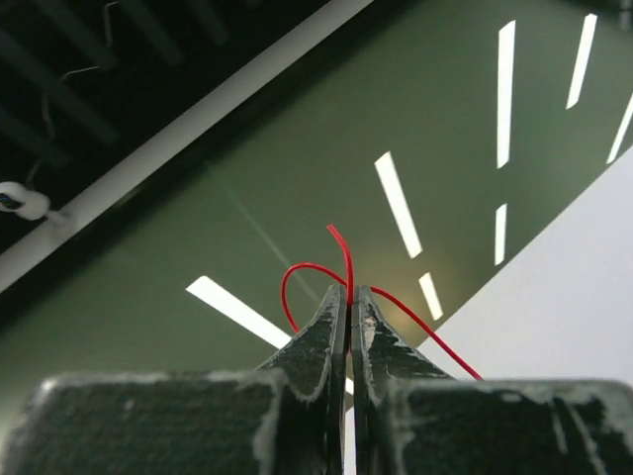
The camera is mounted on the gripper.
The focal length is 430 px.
How far is the surface at (466, 257) from me, looking through this camera (cm)? Roughly is fine. Just the number.
Answer: 103
Find the depth of the surface at (162, 44). I need it in cm. Roughly is fine. Just the number.
Answer: 121
i need the depth for the surface at (200, 436)
I need it in cm. Roughly is fine. Just the number.
Answer: 3
Along the optical axis, what's the offset from the surface at (614, 395) to the surface at (609, 237) (cm)? Roughly is fine. Just the number.
Answer: 66
From the surface at (609, 237), how far is the surface at (614, 395) (cm)? Roughly is fine. Just the number.
Answer: 82
